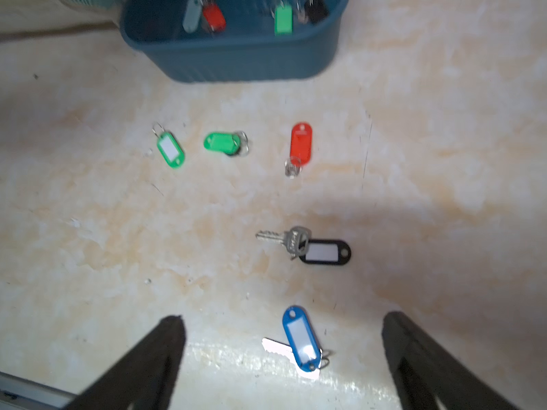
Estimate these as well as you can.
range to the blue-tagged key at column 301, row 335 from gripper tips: 0.12 m
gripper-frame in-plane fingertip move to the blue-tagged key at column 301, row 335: 0.02 m right and 0.10 m down
